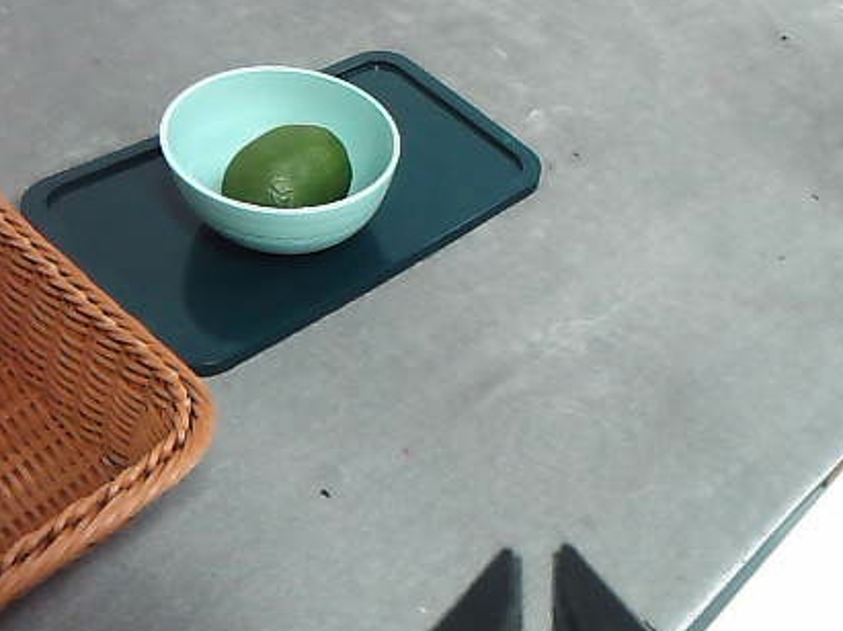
> Going by the photo, to move the wicker basket at [11, 453] to where the teal bowl at [282, 228] is, would you go right or left?
right
> quick one: in the image, would the wicker basket at [11, 453] go down or up to get to the teal bowl at [282, 228]?
up
> Is the teal bowl at [282, 228] narrow enough to be grasped by fingers that can open only to 300 mm? Return a boolean.
true
> The wicker basket at [11, 453] doesn't move. Which way, right or left, does the dark tray at [464, 166] need to travel in the image to reach it?
left
> Looking from the dark tray at [464, 166] in the image, is the wicker basket at [11, 453] up or down?
down
